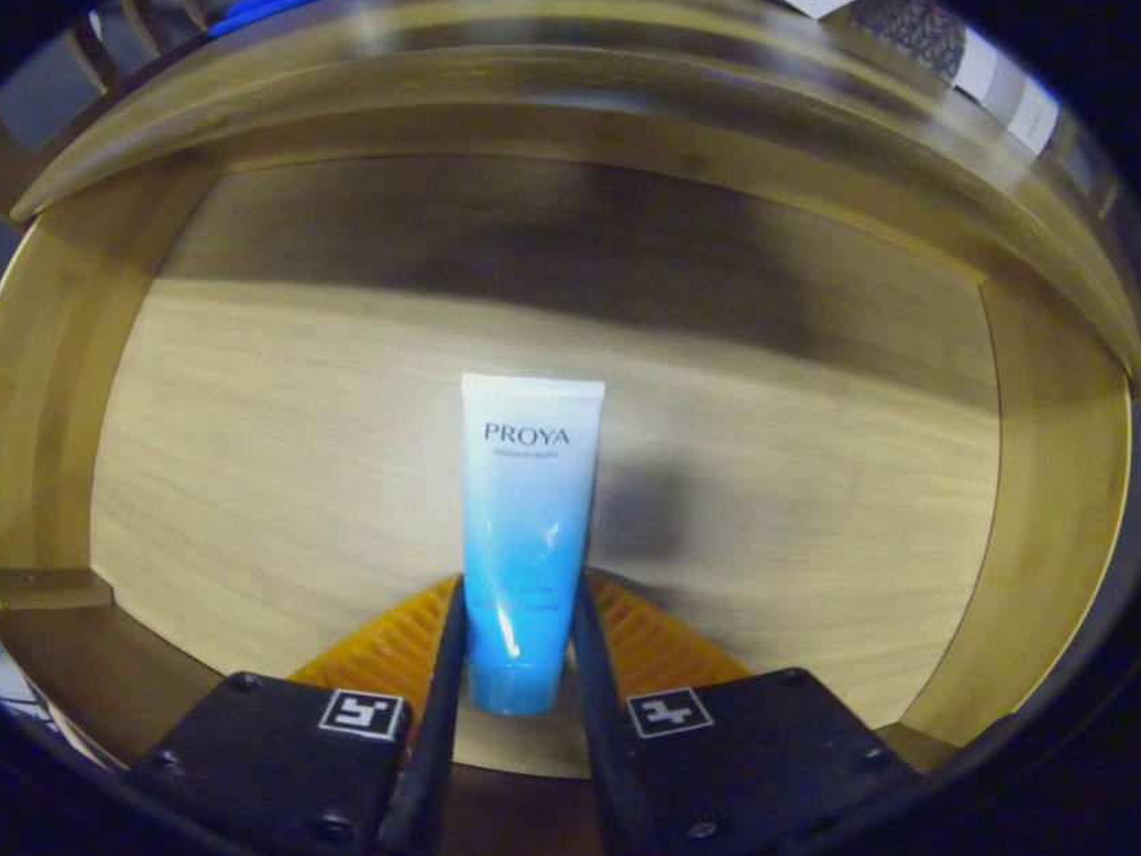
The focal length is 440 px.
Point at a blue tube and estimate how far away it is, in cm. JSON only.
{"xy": [530, 416], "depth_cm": 10.8}
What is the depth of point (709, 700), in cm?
6.1
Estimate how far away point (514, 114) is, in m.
0.15
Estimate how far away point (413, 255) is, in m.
0.18
